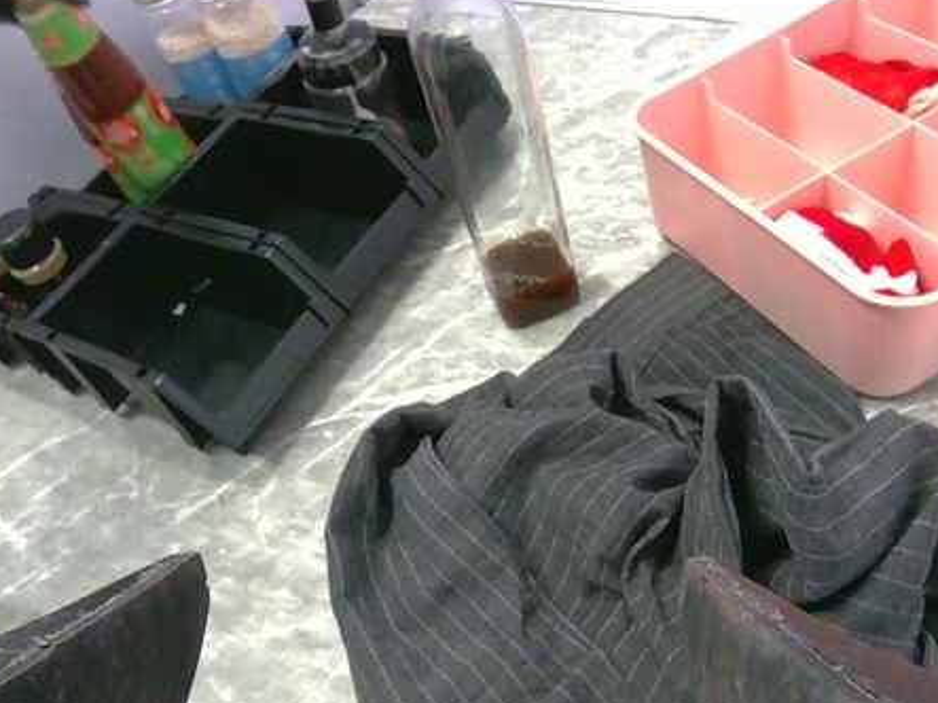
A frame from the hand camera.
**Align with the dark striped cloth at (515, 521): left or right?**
In the photo, the dark striped cloth at (515, 521) is found to the right of the gripper.

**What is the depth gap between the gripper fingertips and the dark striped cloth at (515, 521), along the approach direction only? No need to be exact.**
In the gripper's forward direction, the gap from the tips to the dark striped cloth at (515, 521) measures 17 cm.

